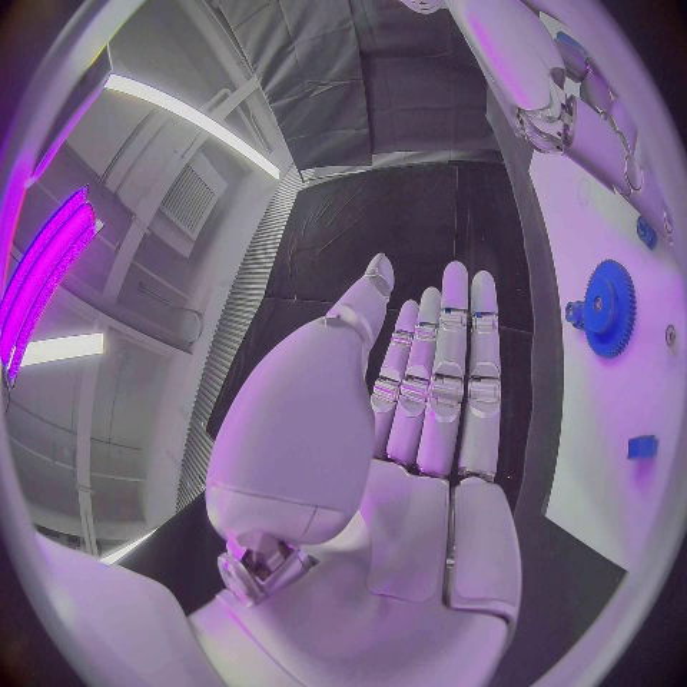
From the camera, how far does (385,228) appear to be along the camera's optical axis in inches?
33.47

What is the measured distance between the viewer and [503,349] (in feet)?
1.783

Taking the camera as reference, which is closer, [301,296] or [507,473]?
[507,473]

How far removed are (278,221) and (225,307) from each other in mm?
708

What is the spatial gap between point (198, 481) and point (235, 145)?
6.804 feet

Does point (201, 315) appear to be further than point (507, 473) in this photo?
Yes

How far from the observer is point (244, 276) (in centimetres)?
138.2

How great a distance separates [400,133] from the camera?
34.85 inches

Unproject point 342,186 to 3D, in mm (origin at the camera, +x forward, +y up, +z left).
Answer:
(1085, 807, 27)

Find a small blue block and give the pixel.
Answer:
[641,448]

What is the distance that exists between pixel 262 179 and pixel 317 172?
0.921 metres

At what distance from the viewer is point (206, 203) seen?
1437 millimetres

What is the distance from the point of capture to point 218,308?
4.786 ft

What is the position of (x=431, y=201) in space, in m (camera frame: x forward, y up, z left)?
(0.778, 0.548, -0.401)

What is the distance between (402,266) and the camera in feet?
2.493

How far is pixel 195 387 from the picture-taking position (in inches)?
51.17

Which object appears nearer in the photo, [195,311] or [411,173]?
[411,173]

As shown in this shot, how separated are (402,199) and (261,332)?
96.2 centimetres
